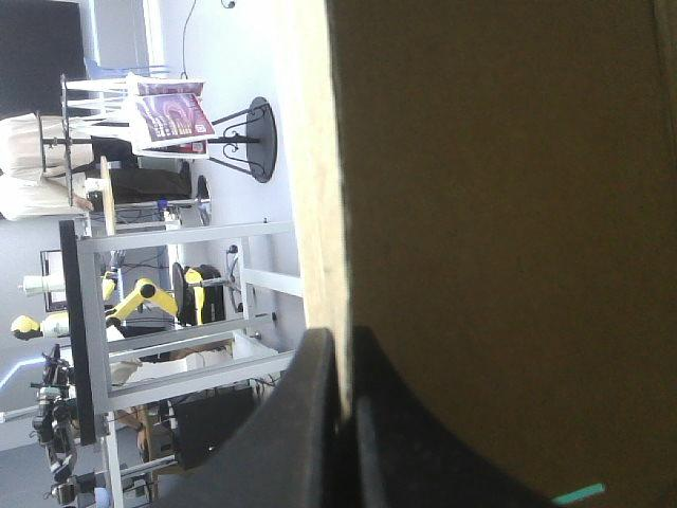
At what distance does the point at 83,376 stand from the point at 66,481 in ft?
2.896

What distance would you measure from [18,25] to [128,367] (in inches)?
89.61

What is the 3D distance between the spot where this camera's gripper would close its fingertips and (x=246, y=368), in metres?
1.754

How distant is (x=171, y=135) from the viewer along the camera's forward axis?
1980 millimetres

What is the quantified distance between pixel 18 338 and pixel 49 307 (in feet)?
0.839

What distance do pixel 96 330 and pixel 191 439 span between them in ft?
3.746

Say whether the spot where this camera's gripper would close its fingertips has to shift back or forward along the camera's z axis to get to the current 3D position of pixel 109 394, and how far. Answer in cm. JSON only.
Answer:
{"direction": "forward", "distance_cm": 138.0}

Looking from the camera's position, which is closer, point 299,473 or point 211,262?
point 299,473

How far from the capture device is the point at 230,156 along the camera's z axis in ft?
8.600

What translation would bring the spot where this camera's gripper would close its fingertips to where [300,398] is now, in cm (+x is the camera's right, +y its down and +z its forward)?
(-0.7, -0.3, -3.4)

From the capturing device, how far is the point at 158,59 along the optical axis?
358.5cm

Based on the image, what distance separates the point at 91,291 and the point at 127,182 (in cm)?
177.7

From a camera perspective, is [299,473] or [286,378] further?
[286,378]

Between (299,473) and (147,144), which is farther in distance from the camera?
(147,144)

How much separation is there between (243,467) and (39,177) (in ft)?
9.948

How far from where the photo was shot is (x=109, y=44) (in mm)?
3459

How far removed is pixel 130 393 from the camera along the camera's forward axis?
5.125ft

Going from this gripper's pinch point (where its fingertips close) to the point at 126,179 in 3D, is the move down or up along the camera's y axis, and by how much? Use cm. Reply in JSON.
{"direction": "up", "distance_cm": 32.1}

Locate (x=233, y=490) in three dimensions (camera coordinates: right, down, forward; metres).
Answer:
(-0.012, 0.031, 0.062)

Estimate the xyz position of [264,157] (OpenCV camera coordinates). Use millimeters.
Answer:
(-297, -305, 2246)

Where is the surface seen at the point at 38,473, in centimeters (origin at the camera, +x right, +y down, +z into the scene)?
(-184.4, 153.5, 329.6)

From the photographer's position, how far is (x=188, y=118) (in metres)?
2.052

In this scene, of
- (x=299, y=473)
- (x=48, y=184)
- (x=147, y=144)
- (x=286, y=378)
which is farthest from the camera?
(x=48, y=184)

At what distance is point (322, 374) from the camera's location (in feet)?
0.309

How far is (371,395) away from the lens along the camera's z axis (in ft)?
0.282

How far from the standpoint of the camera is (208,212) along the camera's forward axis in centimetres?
315.6

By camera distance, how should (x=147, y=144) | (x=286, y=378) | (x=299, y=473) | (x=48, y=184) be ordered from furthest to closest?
(x=48, y=184) > (x=147, y=144) > (x=286, y=378) > (x=299, y=473)
